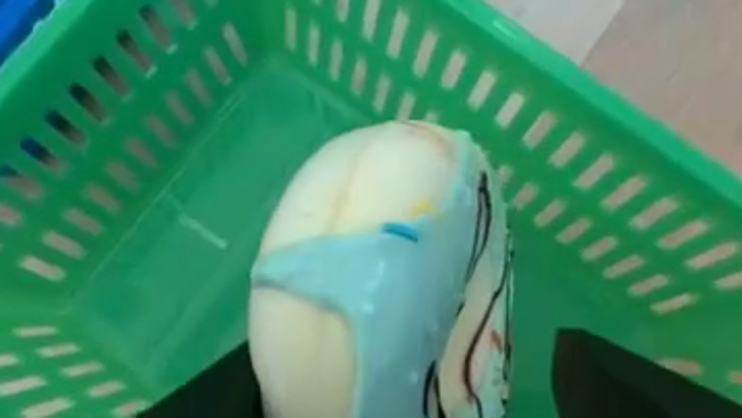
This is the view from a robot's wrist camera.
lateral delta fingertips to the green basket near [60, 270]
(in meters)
About 0.080 meters to the left.

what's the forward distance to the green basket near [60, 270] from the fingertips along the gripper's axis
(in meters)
0.049 meters or so.

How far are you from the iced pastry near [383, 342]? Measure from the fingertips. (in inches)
Distance is 1.3 inches.

